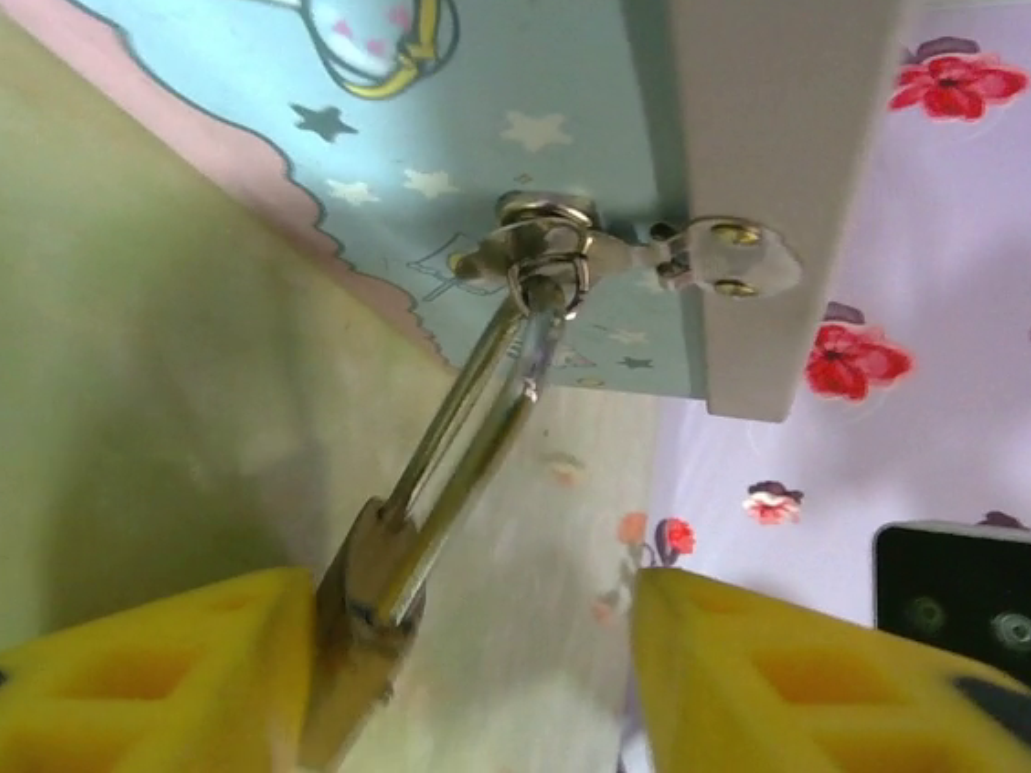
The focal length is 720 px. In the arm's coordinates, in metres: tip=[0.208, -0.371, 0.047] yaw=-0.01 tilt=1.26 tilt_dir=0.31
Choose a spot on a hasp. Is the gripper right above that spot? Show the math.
Hasp: at (552, 245)
Where the gripper would land: (384, 542)
Offset right in the image ≈ 0.000 m
Offset up in the image ≈ 0.041 m
Image right, in the arm's axes = (cos(yaw), sin(yaw)) = (cos(-0.01), sin(-0.01)) = (1.000, -0.010)
Image up, in the arm's axes = (-sin(yaw), cos(yaw)) = (0.010, 1.000)
Move = offset right × image right + offset up × image up = 0.000 × (1.000, -0.010) + 0.041 × (0.010, 1.000) = (0.000, 0.041) m
Target = tip + move = (0.208, -0.371) + (0.000, 0.041) = (0.208, -0.330) m
Length of the move = √(0.000² + 0.041²) = 0.041 m
Lined up (within 0.02 m)? 0.041 ≥ 0.02, so no
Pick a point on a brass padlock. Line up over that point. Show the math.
Brass padlock: at (355, 645)
Where the gripper would land: (384, 542)
Offset right in the image ≈ -0.011 m
Offset up in the image ≈ -0.009 m
Image right, in the arm's axes = (cos(yaw), sin(yaw)) = (cos(-0.01), sin(-0.01)) = (1.000, -0.010)
Image up, in the arm's axes = (-sin(yaw), cos(yaw)) = (0.010, 1.000)
Move = offset right × image right + offset up × image up = -0.011 × (1.000, -0.010) + (-0.009) × (0.010, 1.000) = (-0.011, -0.009) m
Target = tip + move = (0.208, -0.371) + (-0.011, -0.009) = (0.197, -0.380) m
Length of the move = √((-0.011)² + (-0.009)²) = 0.014 m
Lined up to begin with (within 0.02 m)? 0.014 < 0.02, so yes
